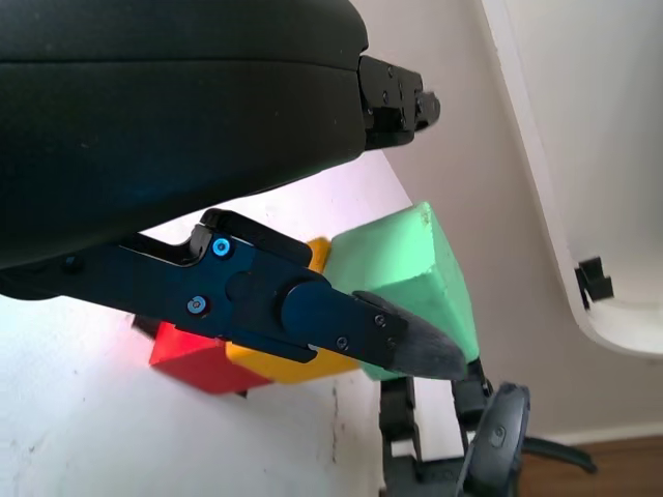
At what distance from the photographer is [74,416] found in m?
0.157
